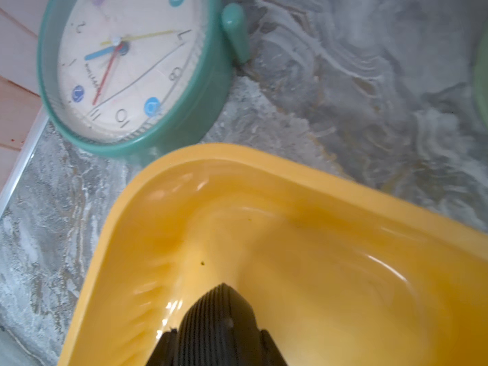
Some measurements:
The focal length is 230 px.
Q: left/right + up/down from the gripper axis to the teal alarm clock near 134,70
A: 1.8 inches left; 3.7 inches up
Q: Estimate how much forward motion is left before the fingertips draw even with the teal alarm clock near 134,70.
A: 3.5 inches
